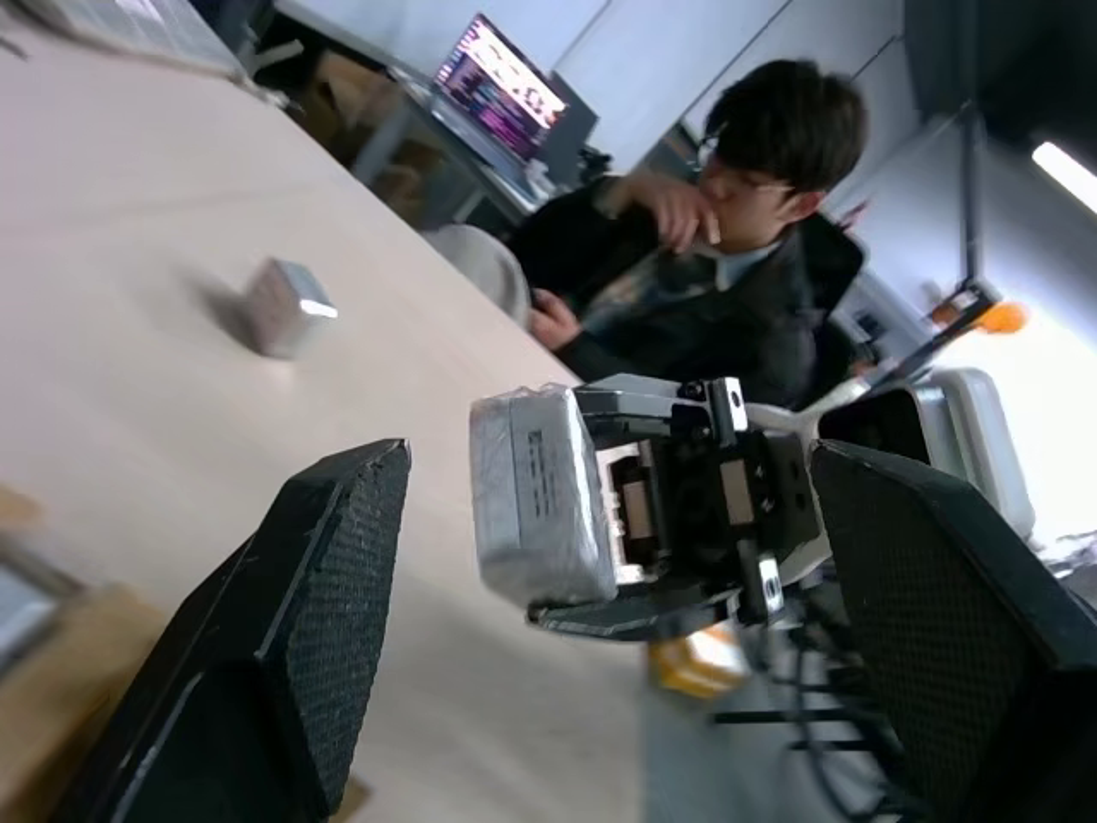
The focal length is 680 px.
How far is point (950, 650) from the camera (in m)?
0.068
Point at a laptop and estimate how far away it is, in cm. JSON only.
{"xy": [492, 98], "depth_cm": 157.3}
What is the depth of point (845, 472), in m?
0.094
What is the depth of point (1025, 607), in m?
0.060
